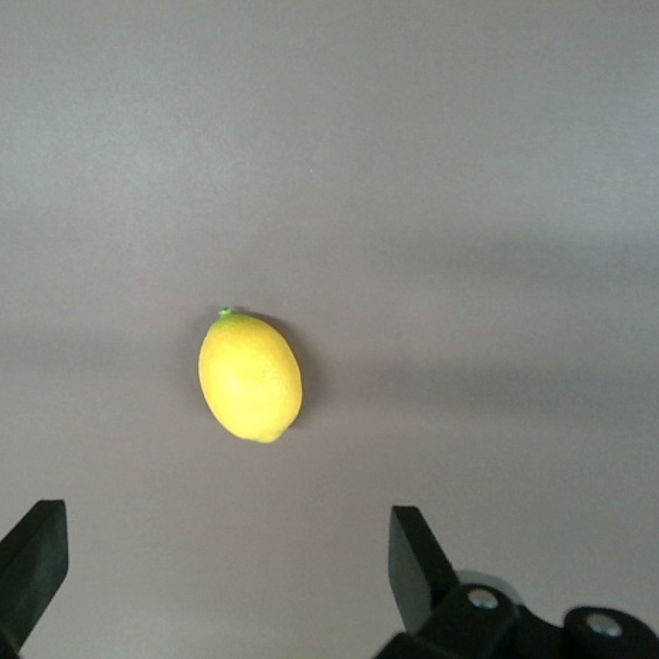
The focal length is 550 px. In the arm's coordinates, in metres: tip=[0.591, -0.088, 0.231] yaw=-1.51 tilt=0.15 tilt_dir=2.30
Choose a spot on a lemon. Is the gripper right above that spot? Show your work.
Lemon: pixel (251, 386)
Where the gripper would land: (283, 368)
Gap right in the picture ≈ -0.020 m
Gap up in the picture ≈ -0.011 m
Picture right, in the arm's axes = (cos(yaw), sin(yaw)) = (cos(-1.51), sin(-1.51)) = (0.061, -0.998)
Picture up, in the arm's axes = (-sin(yaw), cos(yaw)) = (0.998, 0.061)
Move = gap right · picture right + gap up · picture up = -0.020 · (0.061, -0.998) + (-0.011) · (0.998, 0.061) = (-0.012, 0.019) m
Goal = tip + move = (0.591, -0.088) + (-0.012, 0.019) = (0.579, -0.069) m
Length of the move = √((-0.012)² + 0.019²) = 0.022 m
Lined up (within 0.02 m)? 0.022 ≥ 0.02, so no
